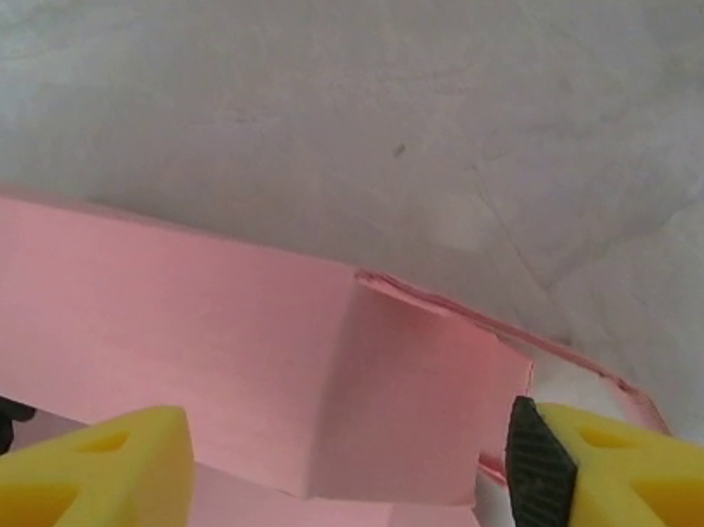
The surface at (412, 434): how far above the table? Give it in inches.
Its height is 3.0 inches.
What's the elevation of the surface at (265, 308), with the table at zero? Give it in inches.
It's 4.0 inches up.
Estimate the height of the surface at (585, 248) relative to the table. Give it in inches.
It's 0.0 inches up.
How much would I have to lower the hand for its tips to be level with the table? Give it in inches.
I'd estimate 4.8 inches.
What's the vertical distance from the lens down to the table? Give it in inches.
The camera is at 8.2 inches.
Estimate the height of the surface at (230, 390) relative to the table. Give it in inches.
Its height is 4.1 inches.
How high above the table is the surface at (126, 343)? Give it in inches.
It's 4.1 inches up.
